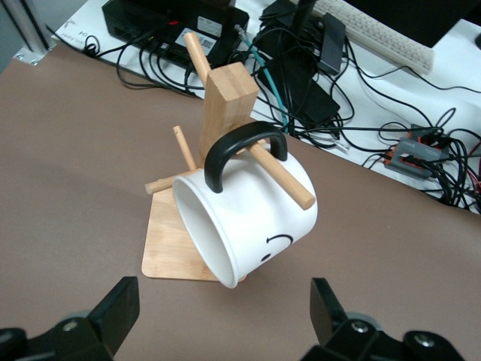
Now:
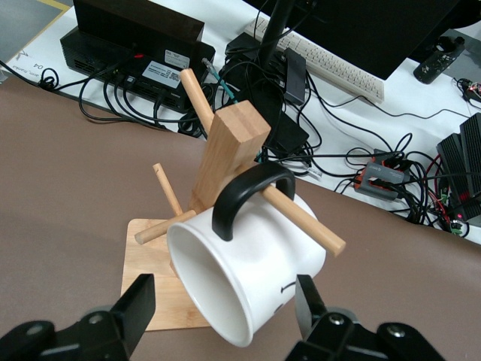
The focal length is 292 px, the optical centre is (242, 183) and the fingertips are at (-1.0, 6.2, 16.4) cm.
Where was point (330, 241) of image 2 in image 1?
[300, 195]
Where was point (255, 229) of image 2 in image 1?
[244, 184]
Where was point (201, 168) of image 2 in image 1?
[202, 127]
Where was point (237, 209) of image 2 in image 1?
[224, 163]
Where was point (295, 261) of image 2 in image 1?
[282, 218]
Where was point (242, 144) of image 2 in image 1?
[229, 103]
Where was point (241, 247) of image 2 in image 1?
[229, 199]
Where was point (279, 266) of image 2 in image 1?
[266, 221]
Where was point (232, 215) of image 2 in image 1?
[220, 169]
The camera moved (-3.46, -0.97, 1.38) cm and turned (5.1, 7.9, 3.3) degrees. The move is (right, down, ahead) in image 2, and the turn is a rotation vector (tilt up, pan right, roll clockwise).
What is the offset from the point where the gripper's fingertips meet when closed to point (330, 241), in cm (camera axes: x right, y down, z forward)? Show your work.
Match in image 1: (300, 195)
Lens distortion: small
Without the rotation = (300, 195) rotated by (-5.1, -7.9, -3.3) degrees = (261, 219)
Shift in x = 261 − 330 = -69 px
Pixels from centre = 261 − 242 = 19 px
Depth = (focal length × move right − pixels from centre × move ahead) / shift = (292 × (-3.46) − 19 × 1.38) / (-69) = (-1010.32 − 26.22) / (-69) = -1036.54 / (-69) = 15.0 cm
Right of the camera = (x − centre x) × depth / focal length = (330 − 242) × 15.0 / 292 = 4.5 cm
Down from the camera = (y − centre y) × depth / focal length = (241 − 183) × 15.0 / 292 = 3.0 cm
Offset = (right, down, depth) − fingertips = (4.5, 3.0, 15.0) − (-1.0, 6.2, 16.4) = (5.5, -3.2, -1.4) cm
Between the fingers? no
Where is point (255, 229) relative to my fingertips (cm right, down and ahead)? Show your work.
Match in image 1: (244, 184)
Lens distortion: small
Without the rotation = (244, 184) rotated by (-5.1, -7.9, -3.3) degrees = (204, 211)
Shift in x = 204 − 255 = -51 px
Pixels from centre = 204 − 242 = -38 px
Depth = (focal length × move right − pixels from centre × move ahead) / shift = (292 × (-3.46) − (-38) × 1.38) / (-51) = (-1010.32 − (-52.44)) / (-51) = -957.88 / (-51) = 18.8 cm
Right of the camera = (x − centre x) × depth / focal length = (255 − 242) × 18.8 / 292 = 0.8 cm
Down from the camera = (y − centre y) × depth / focal length = (229 − 183) × 18.8 / 292 = 3.0 cm
Offset = (right, down, depth) − fingertips = (0.8, 3.0, 18.8) − (-1.0, 6.2, 16.4) = (1.8, -3.2, 2.4) cm
Between the fingers? no
